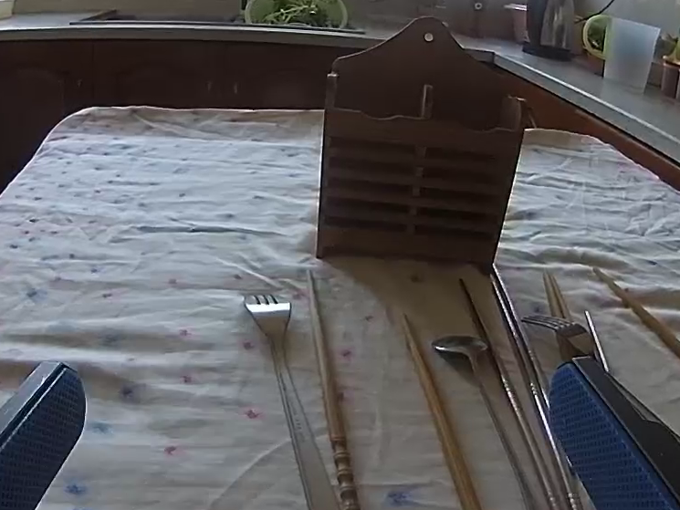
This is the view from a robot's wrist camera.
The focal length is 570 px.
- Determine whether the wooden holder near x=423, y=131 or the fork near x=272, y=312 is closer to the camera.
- The fork.
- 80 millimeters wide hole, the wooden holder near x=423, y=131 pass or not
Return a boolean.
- False
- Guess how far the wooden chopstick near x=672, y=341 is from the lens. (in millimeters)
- 340 millimeters.
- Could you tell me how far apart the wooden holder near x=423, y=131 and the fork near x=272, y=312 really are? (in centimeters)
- 16.5 centimeters.
